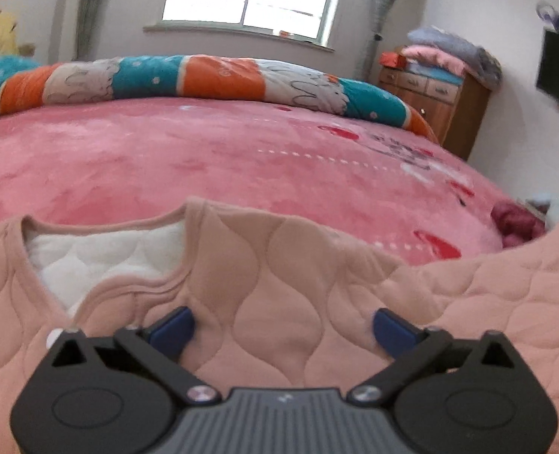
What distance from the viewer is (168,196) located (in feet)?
0.722

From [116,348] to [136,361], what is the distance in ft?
0.040

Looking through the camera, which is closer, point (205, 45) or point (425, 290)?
point (425, 290)

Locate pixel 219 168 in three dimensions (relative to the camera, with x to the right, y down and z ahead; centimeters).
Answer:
(-6.2, -6.1, 27.7)

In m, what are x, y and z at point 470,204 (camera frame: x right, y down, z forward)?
(0.291, -0.040, 0.353)

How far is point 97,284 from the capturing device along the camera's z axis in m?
0.122

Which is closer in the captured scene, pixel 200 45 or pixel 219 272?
pixel 219 272

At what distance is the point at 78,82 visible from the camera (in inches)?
21.82

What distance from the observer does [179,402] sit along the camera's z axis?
0.185ft

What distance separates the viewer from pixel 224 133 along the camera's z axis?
1.234ft

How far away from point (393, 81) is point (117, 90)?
5.763ft

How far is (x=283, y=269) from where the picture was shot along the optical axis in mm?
147

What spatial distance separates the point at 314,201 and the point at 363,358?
0.159m

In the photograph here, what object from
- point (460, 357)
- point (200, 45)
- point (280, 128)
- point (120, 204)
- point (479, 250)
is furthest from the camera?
point (200, 45)

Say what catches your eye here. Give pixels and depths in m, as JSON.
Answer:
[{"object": "pink bed", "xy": [211, 163], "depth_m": 0.285}, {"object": "pink quilted garment", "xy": [271, 283], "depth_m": 0.143}]

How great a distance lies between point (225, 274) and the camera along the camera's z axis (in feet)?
0.463

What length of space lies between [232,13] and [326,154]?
80.89 inches

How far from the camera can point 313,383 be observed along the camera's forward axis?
0.361 ft
